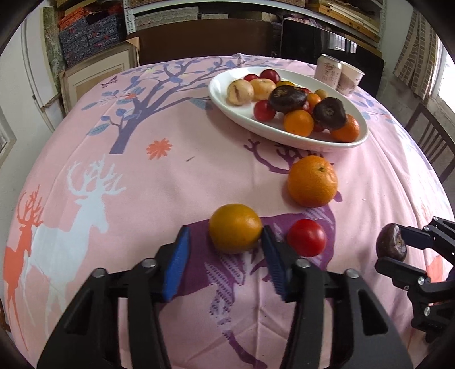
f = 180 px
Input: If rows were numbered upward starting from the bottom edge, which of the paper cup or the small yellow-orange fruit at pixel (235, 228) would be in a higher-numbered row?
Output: The paper cup
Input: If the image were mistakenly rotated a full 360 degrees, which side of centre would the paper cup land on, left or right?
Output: Right
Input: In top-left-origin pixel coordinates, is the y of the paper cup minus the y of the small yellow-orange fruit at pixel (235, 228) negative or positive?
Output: Negative
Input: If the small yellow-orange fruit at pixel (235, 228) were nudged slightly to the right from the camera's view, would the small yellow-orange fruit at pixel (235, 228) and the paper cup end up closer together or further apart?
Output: Closer together
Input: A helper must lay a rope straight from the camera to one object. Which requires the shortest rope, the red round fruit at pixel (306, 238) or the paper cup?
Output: The red round fruit
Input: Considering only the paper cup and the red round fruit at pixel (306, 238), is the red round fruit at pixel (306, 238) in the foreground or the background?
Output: The foreground
